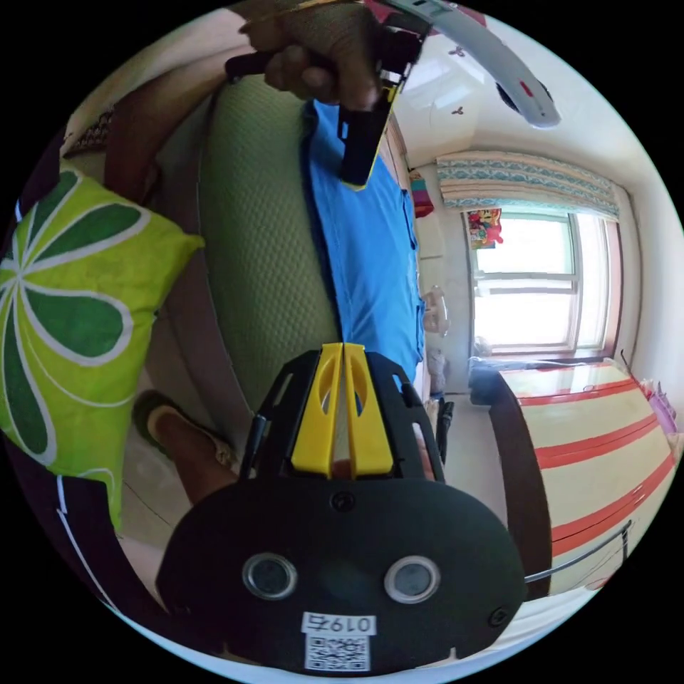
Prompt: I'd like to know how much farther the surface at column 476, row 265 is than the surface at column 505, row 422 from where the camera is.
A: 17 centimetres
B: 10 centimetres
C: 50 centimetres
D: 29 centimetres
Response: C

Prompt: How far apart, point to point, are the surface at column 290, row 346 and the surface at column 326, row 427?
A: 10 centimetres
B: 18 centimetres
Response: B

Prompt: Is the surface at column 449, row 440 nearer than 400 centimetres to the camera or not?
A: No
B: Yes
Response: B

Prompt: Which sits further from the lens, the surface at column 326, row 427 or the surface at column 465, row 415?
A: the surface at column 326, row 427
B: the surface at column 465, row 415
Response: B

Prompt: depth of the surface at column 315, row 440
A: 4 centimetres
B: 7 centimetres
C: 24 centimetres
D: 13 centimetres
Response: B

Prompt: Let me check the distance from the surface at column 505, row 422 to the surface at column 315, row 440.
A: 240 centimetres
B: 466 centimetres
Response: A

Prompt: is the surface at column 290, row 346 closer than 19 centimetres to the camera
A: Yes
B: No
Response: B

